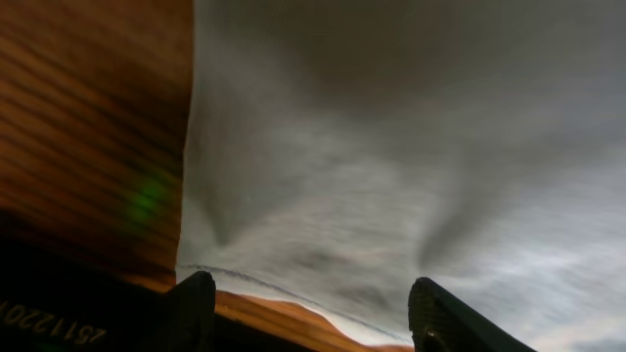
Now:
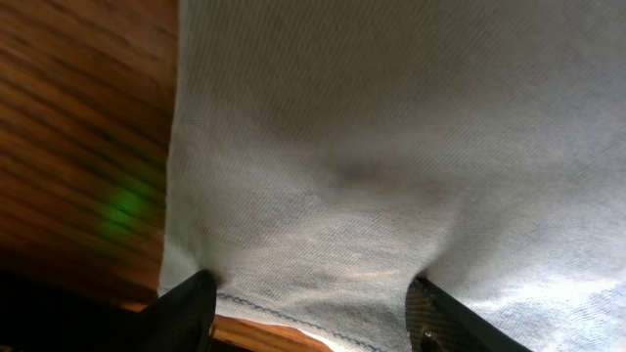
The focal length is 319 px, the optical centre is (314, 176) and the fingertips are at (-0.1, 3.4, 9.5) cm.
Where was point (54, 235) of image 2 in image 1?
[89, 219]
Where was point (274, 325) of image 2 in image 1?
[278, 301]
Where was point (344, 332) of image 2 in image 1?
[339, 310]
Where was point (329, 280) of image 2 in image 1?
[325, 259]
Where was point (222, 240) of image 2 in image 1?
[231, 220]
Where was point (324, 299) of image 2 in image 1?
[324, 279]
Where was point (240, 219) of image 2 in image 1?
[247, 199]
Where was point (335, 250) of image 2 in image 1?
[330, 229]
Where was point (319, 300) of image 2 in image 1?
[320, 280]
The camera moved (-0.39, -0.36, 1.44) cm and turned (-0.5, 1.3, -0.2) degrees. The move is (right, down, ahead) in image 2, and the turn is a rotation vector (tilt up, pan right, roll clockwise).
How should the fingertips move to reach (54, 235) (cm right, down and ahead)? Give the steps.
In image 1: (89, 219)
Lens distortion: small
With the camera's turn undone = (89, 219) rotated by (0.5, -1.3, 0.2) degrees = (78, 216)
Shift in x = 78 − 54 = 24 px
Pixels from centre = 78 − 314 = -236 px
Depth = (focal length × move right − pixels from centre × move ahead) ÷ shift = (319 × (-0.39) − (-236) × 1.44) ÷ 24 = (-124.41 − (-339.84)) ÷ 24 = 215.43 ÷ 24 = 9.0 cm
Right of the camera ≈ -7.5 cm
Down from the camera ≈ 1.7 cm
From the fingertips = (right, down, depth) − fingertips = (-7.5, 1.7, 9.0) − (-0.1, 3.4, 9.5) = (-7.4, -1.7, -0.5) cm
Between the fingers? no
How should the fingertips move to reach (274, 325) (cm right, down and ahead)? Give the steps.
In image 1: (278, 301)
Lens distortion: small
With the camera's turn undone = (278, 301) rotated by (0.5, -1.3, 0.2) degrees = (270, 298)
Shift in y = 298 − 325 = -27 px
Pixels from centre = 298 − 176 = 122 px
Depth = (focal length × move down − pixels from centre × move ahead) ÷ shift = (319 × (-0.36) − 122 × 1.44) ÷ (-27) = (-114.84 − 175.68) ÷ (-27) = -290.52 ÷ (-27) = 10.8 cm
Right of the camera = (x − centre x) × depth ÷ focal length = (274 − 314) × 10.8 ÷ 319 = -1.4 cm
Down from the camera = (y − centre y) × depth ÷ focal length = (325 − 176) × 10.8 ÷ 319 = 5.0 cm
From the fingertips = (right, down, depth) − fingertips = (-1.4, 5.0, 10.8) − (-0.1, 3.4, 9.5) = (-1.3, 1.6, 1.3) cm
Between the fingers? no
